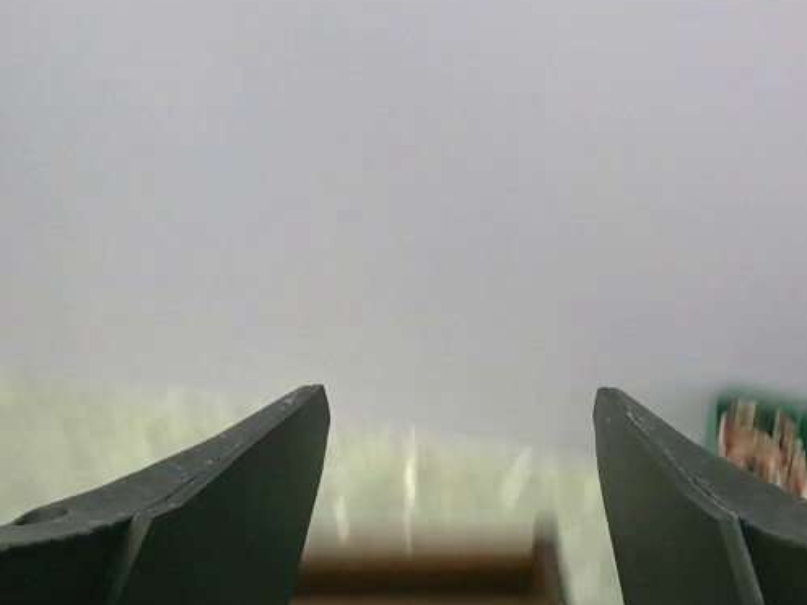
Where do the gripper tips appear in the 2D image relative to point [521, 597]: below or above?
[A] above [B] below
A
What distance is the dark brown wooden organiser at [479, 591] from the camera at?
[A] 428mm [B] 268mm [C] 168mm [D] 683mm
B
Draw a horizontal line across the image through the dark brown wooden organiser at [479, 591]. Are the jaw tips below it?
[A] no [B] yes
A
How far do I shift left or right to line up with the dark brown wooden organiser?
5mm to the right
